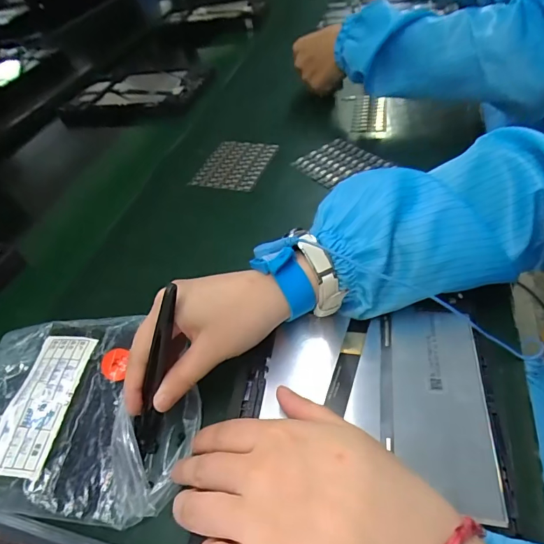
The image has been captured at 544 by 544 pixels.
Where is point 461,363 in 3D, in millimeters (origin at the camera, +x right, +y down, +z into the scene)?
(120, 58, 253)

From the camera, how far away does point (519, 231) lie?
267 mm

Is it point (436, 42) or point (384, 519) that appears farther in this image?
point (436, 42)

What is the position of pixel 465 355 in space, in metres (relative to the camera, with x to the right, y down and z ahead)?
(0.124, 0.054, 0.256)

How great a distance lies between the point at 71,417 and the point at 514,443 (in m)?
0.28

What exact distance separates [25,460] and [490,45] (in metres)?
0.52

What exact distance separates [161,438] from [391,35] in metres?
0.45

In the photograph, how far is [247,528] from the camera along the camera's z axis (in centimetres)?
17.2

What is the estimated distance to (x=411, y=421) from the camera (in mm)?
230

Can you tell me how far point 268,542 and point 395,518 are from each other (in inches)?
2.08

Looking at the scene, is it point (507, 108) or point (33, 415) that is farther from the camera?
point (507, 108)

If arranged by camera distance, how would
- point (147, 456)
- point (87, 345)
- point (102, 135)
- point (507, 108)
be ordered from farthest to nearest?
point (102, 135) → point (507, 108) → point (87, 345) → point (147, 456)

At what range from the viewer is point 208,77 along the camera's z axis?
2.181ft

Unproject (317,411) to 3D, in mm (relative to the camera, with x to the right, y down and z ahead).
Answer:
(25, 77, 221)

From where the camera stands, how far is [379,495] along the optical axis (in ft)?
0.54

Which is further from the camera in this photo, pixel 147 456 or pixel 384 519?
pixel 147 456

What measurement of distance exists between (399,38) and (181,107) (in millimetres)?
326

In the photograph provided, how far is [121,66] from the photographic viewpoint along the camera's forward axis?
1.13m

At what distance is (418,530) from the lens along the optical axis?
0.15 metres

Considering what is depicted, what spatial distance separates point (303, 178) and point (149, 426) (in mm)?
306

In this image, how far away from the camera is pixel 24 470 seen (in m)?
0.24

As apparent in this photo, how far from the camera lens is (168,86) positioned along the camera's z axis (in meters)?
0.65

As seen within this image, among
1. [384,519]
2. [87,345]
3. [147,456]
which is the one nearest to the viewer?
[384,519]
